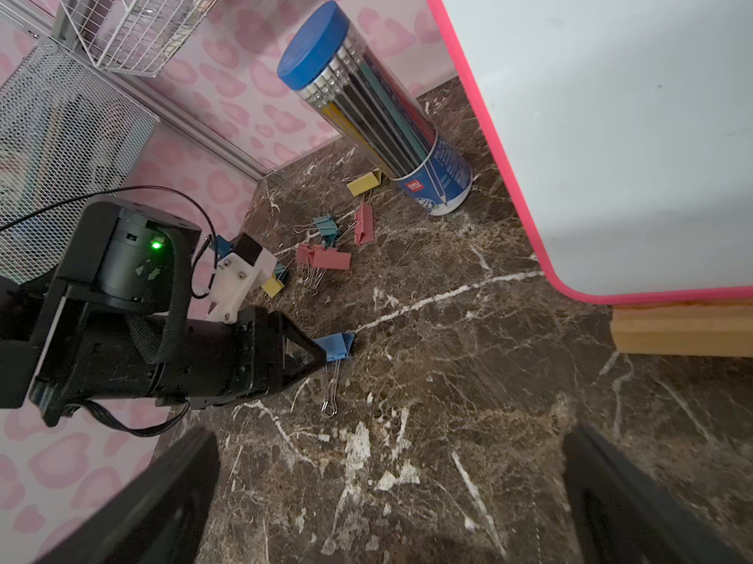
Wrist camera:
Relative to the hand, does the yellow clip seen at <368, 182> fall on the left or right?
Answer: left
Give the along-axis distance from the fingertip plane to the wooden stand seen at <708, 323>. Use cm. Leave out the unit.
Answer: 7.1
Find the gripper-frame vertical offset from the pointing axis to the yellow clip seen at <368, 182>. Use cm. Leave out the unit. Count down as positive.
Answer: +6.5
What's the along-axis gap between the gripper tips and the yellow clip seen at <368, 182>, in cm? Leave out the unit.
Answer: 41.9
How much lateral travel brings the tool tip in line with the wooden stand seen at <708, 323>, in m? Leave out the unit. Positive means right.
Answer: +0.147
